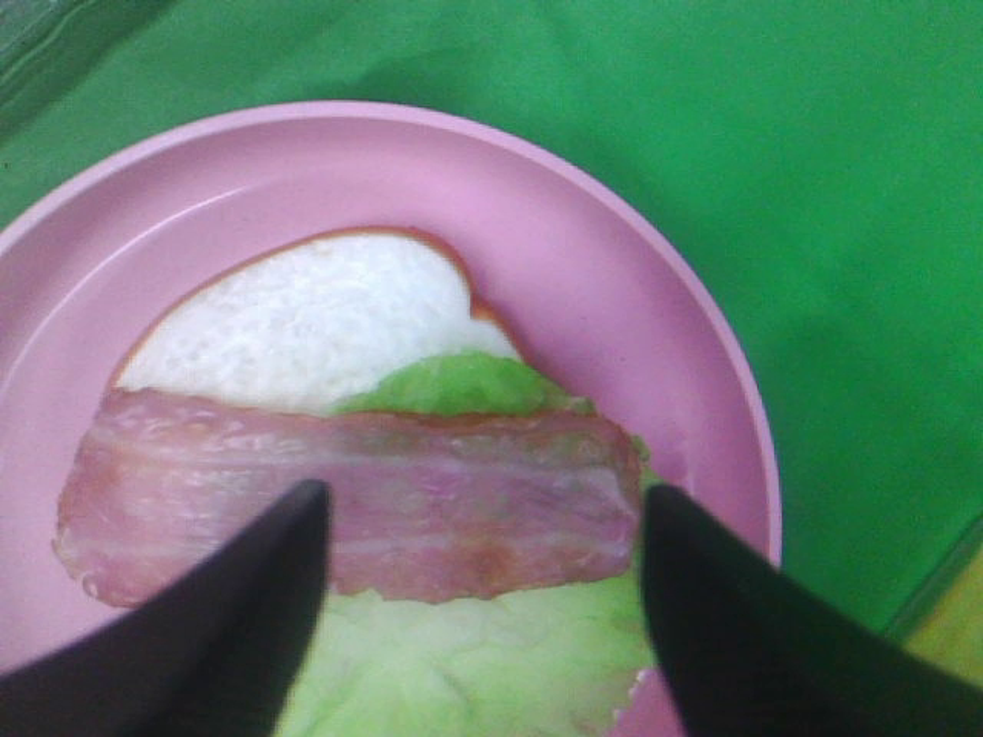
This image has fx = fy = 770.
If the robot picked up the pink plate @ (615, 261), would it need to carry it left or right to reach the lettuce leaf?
Left

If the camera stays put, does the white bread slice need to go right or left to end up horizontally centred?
Right

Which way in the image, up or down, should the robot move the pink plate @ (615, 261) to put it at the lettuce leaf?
Down

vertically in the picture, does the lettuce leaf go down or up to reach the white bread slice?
Up

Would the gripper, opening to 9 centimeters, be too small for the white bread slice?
Nope

